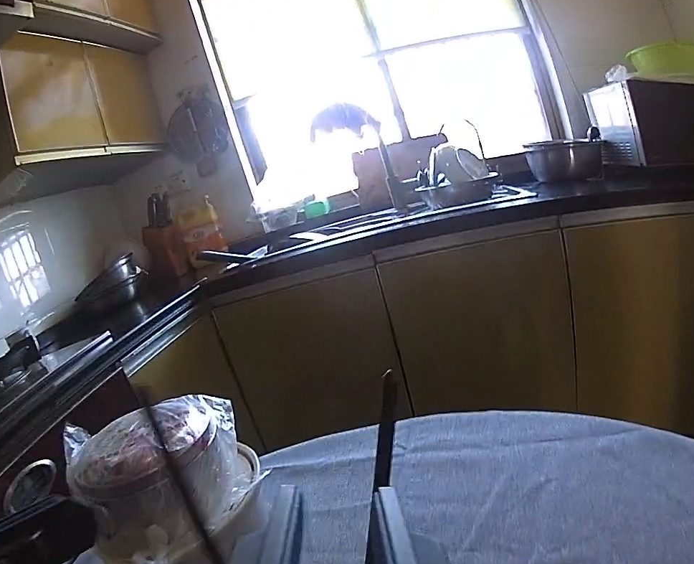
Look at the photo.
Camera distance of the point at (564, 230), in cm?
About 88.7cm.
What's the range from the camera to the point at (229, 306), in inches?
41.3in, roughly.
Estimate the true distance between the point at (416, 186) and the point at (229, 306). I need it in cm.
Roughly 67.3cm in a straight line.
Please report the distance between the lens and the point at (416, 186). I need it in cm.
133.1cm or so.
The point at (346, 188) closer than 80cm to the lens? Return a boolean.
false
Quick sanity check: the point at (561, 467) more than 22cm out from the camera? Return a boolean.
true
